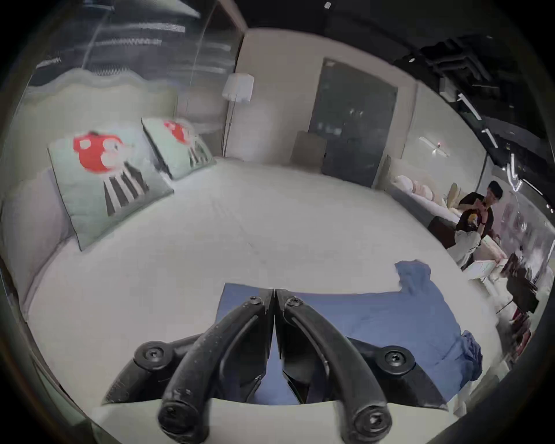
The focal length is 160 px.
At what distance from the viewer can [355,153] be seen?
2515 mm

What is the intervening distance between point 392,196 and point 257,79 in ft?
9.576

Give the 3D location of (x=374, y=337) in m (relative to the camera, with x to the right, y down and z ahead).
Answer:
(0.184, 0.220, 0.226)

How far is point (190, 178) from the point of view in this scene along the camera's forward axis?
720mm

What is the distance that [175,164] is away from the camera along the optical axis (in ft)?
2.189

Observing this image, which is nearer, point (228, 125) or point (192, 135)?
point (192, 135)

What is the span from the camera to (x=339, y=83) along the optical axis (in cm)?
191.8

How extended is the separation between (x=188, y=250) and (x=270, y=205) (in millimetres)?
348

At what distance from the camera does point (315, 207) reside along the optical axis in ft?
2.236

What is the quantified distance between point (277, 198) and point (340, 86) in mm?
2652

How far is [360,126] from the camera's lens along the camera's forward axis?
2262mm

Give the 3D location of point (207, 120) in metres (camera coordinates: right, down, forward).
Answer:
(-0.892, -1.292, 1.717)

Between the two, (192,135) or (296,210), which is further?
(192,135)

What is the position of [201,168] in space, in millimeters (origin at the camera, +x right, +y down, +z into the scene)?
(-438, -308, 844)

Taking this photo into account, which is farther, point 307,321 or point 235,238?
point 235,238

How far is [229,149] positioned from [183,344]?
289.5 cm

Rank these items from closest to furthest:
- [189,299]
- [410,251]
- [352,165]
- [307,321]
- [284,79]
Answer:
[307,321] → [189,299] → [410,251] → [284,79] → [352,165]

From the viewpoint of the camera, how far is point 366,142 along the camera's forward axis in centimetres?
239.2

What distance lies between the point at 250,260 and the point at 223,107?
8.490 ft

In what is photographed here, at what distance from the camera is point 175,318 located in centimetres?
20.6

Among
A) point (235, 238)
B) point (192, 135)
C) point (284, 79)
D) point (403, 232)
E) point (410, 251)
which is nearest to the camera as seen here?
point (235, 238)

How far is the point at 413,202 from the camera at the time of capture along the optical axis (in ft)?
5.827

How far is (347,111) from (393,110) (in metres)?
0.954
